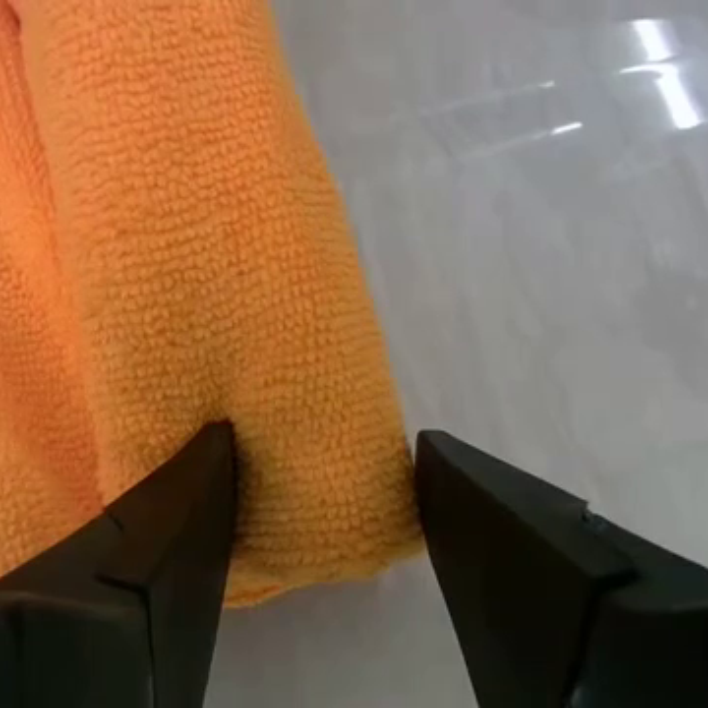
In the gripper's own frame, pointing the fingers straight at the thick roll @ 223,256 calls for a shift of 1.8 cm to the left and 3.6 cm up.
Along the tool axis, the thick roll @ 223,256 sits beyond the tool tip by 0.6 cm.
